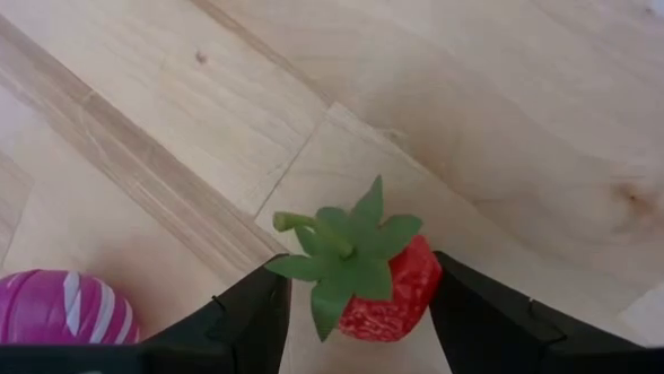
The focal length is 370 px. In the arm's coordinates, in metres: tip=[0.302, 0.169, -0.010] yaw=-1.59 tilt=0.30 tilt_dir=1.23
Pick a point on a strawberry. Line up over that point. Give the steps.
Strawberry: at (369, 263)
Where the gripper would land: (358, 268)
Offset right in the image ≈ 0.008 m
Offset up in the image ≈ 0.013 m
Image right, in the arm's axes = (cos(yaw), sin(yaw)) = (cos(-1.59), sin(-1.59)) = (-0.019, -1.000)
Image up, in the arm's axes = (-sin(yaw), cos(yaw)) = (1.000, -0.019)
Move = offset right × image right + offset up × image up = 0.008 × (-0.019, -1.000) + 0.013 × (1.000, -0.019) = (0.013, -0.008) m
Goal = tip + move = (0.302, 0.169) + (0.013, -0.008) = (0.315, 0.161) m
Length of the move = √(0.013² + (-0.008)²) = 0.015 m
Lined up before the move (within 0.02 m)? 0.015 < 0.02, so yes
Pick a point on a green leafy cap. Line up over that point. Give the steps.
Green leafy cap: at (349, 244)
Where the gripper would land: (358, 268)
Offset right in the image ≈ 0.003 m
Offset up in the image ≈ 0.016 m
Image right, in the arm's axes = (cos(yaw), sin(yaw)) = (cos(-1.59), sin(-1.59)) = (-0.019, -1.000)
Image up, in the arm's axes = (-sin(yaw), cos(yaw)) = (1.000, -0.019)
Move = offset right × image right + offset up × image up = 0.003 × (-0.019, -1.000) + 0.016 × (1.000, -0.019) = (0.016, -0.003) m
Goal = tip + move = (0.302, 0.169) + (0.016, -0.003) = (0.318, 0.166) m
Length of the move = √(0.016² + (-0.003)²) = 0.016 m
Lined up before the move (within 0.02 m)? 0.016 < 0.02, so yes
